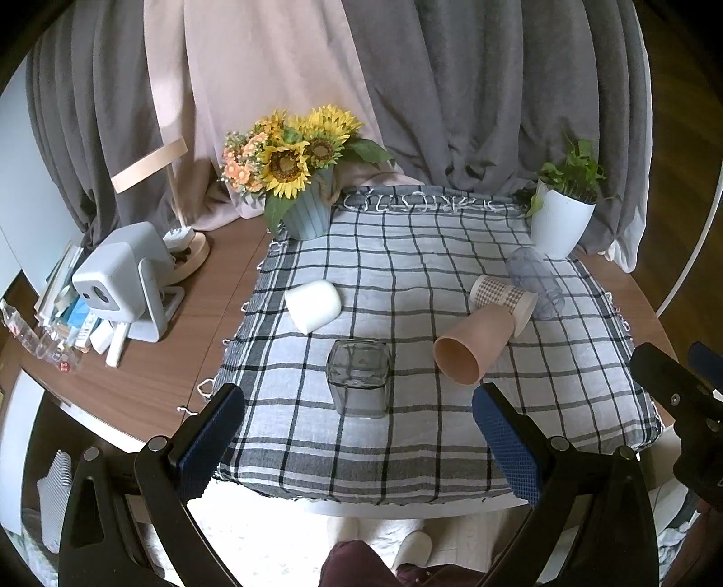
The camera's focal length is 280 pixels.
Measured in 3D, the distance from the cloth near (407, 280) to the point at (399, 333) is 0.115 m.
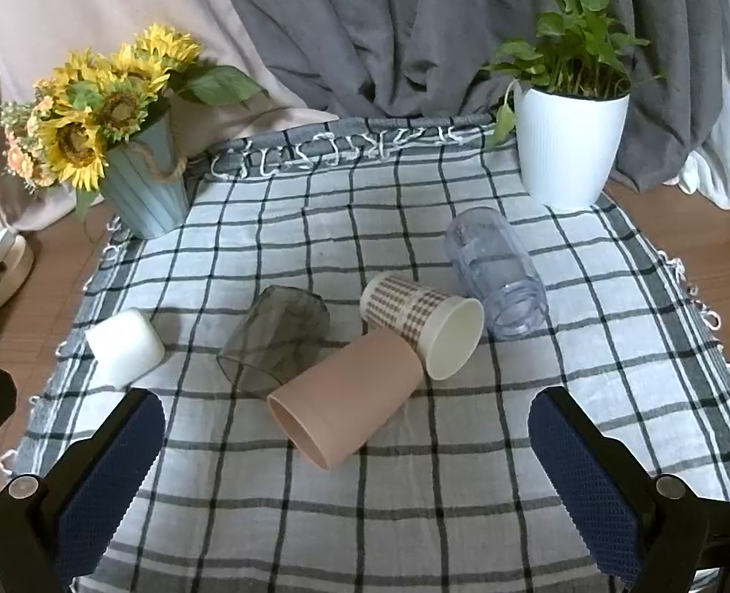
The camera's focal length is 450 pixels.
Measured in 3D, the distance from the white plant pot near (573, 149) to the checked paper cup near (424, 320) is 0.275 m.
